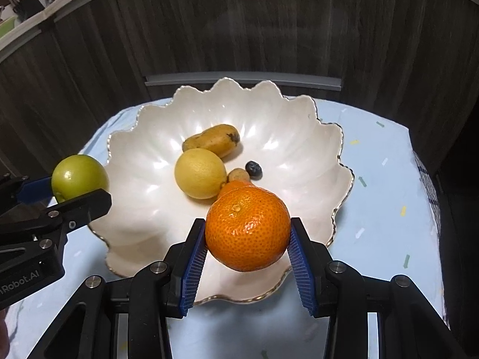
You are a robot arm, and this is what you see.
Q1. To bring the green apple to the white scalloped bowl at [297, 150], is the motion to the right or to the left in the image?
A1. Right

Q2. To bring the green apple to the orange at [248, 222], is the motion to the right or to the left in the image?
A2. Right

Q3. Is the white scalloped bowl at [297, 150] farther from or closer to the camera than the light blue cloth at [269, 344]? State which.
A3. Farther

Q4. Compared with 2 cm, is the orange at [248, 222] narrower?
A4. Nope

